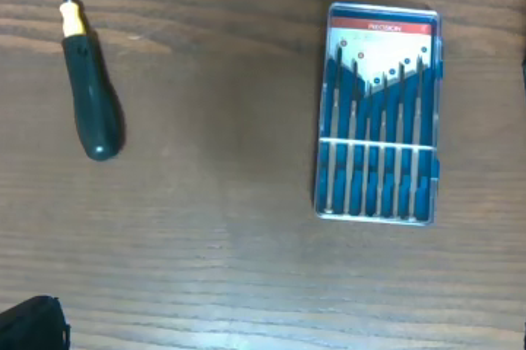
Please estimate the real-world length of the bit case at x=377, y=114, taking its longest visible dimension. -> 0.135m
Determine the physical width of the bit case at x=377, y=114. -> 0.072m
How far back from the lens is the bit case at x=377, y=114? -> 0.289m
